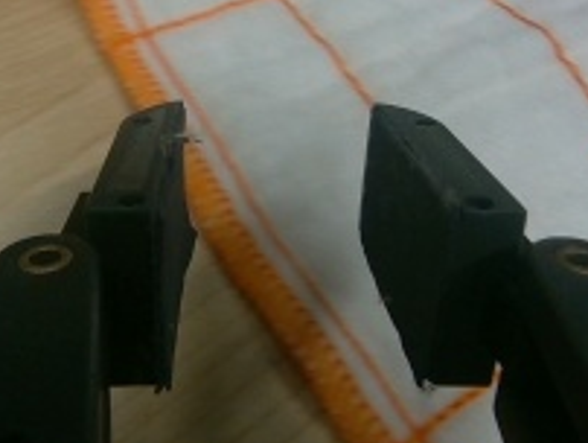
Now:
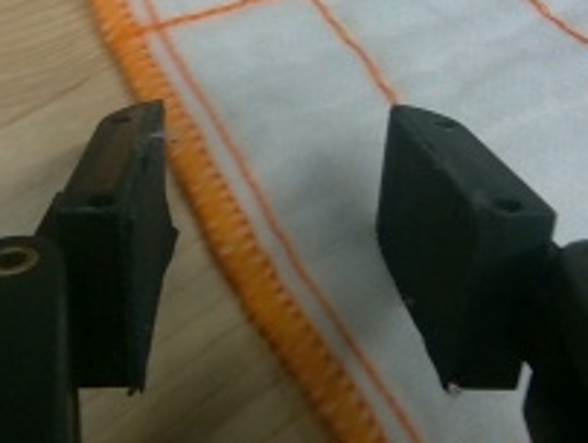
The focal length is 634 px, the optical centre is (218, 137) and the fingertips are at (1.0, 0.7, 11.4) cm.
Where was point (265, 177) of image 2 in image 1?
[244, 161]
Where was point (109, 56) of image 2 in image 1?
[103, 62]
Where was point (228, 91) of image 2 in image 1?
[209, 87]
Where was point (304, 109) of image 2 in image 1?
[277, 98]
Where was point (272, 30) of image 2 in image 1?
[247, 31]
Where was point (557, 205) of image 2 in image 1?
[520, 193]
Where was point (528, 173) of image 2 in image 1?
[479, 146]
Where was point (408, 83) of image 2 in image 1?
[371, 70]
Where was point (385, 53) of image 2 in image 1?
[350, 45]
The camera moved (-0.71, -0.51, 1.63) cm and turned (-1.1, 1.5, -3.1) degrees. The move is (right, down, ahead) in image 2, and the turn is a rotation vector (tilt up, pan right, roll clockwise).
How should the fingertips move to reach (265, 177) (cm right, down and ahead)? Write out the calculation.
Same point in image 1: (244, 161)
Lens distortion: small
Corrected for the turn = (244, 161) rotated by (1.1, -1.5, 3.1) degrees = (226, 150)
Parallax in x = 226 - 265 = -39 px
Pixels from centre = 226 - 218 = 8 px
Depth = (focal length * move right - pixels from centre * move ahead) / parallax = (634 * (-0.71) - 8 * 1.63) / (-39) = (-450.14 - 13.04) / (-39) = -463.18 / (-39) = 11.9 cm
Right of the camera = (x - centre x) * depth / focal length = (265 - 218) * 11.9 / 634 = 0.9 cm
Down from the camera = (y - centre y) * depth / focal length = (177 - 137) * 11.9 / 634 = 0.8 cm
Offset = (right, down, depth) - fingertips = (0.9, 0.8, 11.9) - (1.0, 0.7, 11.4) = (-0.1, 0.1, 0.5) cm
Between the fingers? maybe
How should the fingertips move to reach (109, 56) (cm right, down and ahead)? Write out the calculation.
Same point in image 1: (103, 62)
Lens distortion: small
Corrected for the turn = (103, 62) rotated by (1.1, -1.5, 3.1) degrees = (90, 43)
Parallax in x = 90 - 109 = -19 px
Pixels from centre = 90 - 218 = -128 px
Depth = (focal length * move right - pixels from centre * move ahead) / parallax = (634 * (-0.71) - (-128) * 1.63) / (-19) = (-450.14 - (-208.64)) / (-19) = -241.5 / (-19) = 12.7 cm
Right of the camera = (x - centre x) * depth / focal length = (109 - 218) * 12.7 / 634 = -2.2 cm
Down from the camera = (y - centre y) * depth / focal length = (56 - 137) * 12.7 / 634 = -1.6 cm
Offset = (right, down, depth) - fingertips = (-2.2, -1.6, 12.7) - (1.0, 0.7, 11.4) = (-3.2, -2.3, 1.3) cm
Between the fingers? no
